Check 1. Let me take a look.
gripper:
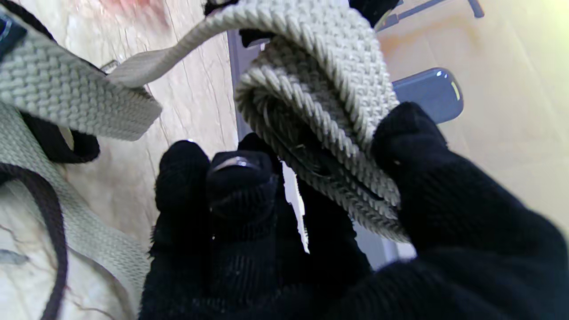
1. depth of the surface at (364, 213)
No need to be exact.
The surface at (364, 213) sits about 109 millimetres away.
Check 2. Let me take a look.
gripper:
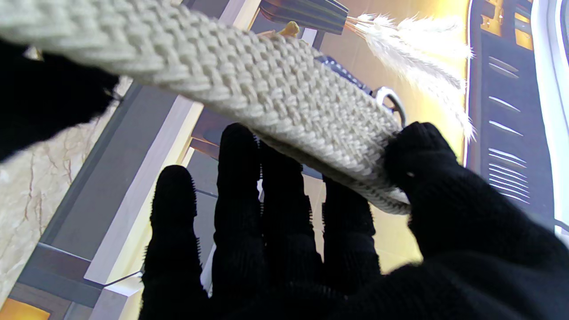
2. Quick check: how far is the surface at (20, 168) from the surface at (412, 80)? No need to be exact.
658 millimetres
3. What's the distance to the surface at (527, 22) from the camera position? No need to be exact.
The surface at (527, 22) sits about 639 millimetres away.
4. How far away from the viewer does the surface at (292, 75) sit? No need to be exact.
69 millimetres.
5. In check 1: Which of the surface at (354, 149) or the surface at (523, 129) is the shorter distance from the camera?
The surface at (354, 149) is closer to the camera.
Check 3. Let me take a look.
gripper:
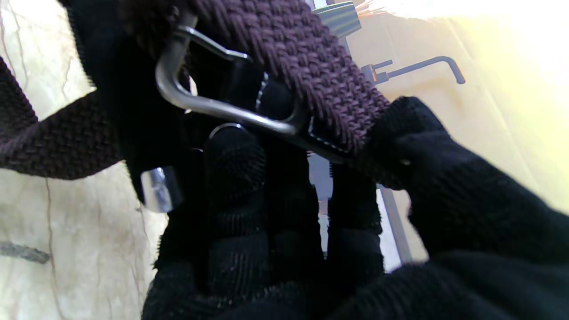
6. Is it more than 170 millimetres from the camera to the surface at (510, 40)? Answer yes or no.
Yes.
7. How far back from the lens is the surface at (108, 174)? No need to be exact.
The depth is 245 millimetres.
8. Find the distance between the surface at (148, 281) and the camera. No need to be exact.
264 millimetres.
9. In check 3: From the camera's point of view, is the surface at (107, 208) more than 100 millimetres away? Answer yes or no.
Yes.
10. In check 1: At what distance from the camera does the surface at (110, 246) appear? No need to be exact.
It's roughly 226 millimetres from the lens.
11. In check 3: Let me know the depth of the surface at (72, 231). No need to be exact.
It's 201 millimetres away.
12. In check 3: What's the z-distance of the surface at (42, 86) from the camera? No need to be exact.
I'd say 203 millimetres.
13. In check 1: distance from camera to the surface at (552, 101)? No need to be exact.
Its depth is about 294 millimetres.
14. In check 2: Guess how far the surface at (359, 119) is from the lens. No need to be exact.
Close to 82 millimetres.
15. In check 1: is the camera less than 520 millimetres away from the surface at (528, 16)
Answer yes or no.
Yes.
